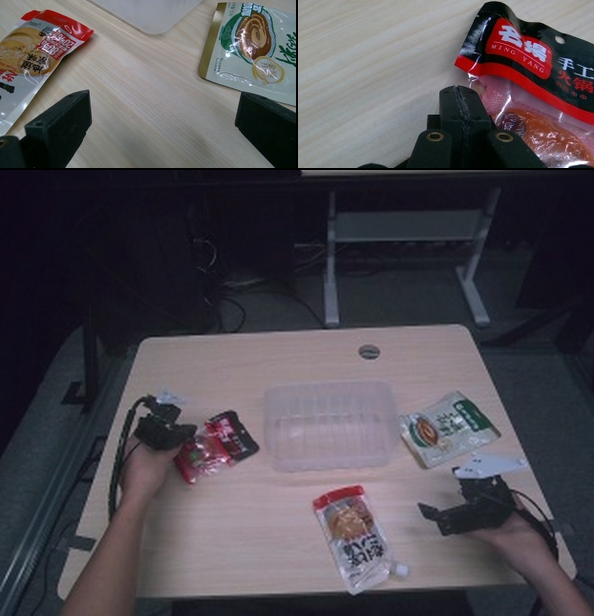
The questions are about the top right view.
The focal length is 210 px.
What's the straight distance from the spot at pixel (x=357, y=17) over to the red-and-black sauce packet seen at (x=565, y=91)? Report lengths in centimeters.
Approximately 16.0 centimetres

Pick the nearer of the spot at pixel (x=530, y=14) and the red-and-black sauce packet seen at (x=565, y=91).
The red-and-black sauce packet seen at (x=565, y=91)

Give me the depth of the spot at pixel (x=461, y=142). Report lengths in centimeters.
Approximately 7.8 centimetres

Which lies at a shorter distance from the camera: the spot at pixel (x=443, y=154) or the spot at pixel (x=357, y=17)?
The spot at pixel (x=443, y=154)

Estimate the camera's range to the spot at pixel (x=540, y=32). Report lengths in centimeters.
Approximately 14.8 centimetres

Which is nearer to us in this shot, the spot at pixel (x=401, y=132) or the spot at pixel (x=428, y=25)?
The spot at pixel (x=401, y=132)

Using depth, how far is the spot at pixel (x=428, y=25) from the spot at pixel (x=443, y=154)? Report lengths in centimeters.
Approximately 11.9 centimetres

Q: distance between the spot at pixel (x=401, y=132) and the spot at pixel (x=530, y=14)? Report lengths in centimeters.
Approximately 12.7 centimetres

